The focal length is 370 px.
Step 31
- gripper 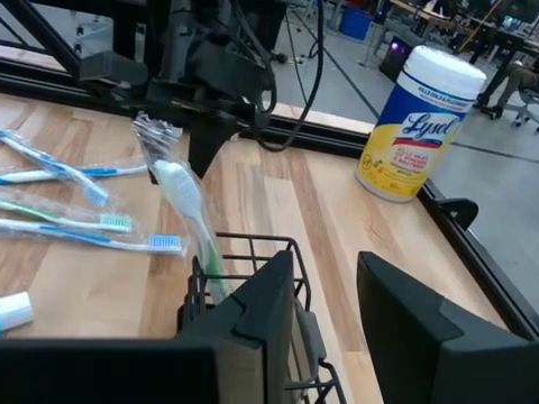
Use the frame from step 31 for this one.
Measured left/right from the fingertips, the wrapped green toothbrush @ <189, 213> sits 2.4 inches to the left.
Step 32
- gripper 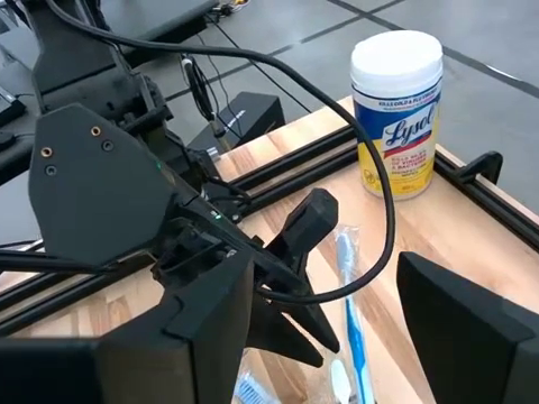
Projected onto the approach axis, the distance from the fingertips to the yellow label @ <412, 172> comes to 15.6 inches.
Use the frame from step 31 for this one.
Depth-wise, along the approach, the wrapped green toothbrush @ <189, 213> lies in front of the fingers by 2.9 inches.
